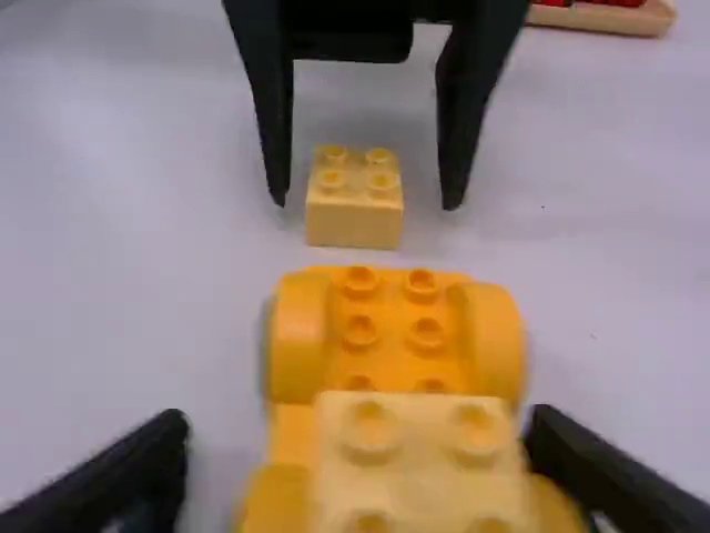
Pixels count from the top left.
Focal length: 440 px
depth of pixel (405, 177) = 0.189 m.
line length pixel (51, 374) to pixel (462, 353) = 0.107 m.
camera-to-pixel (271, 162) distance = 0.144 m.
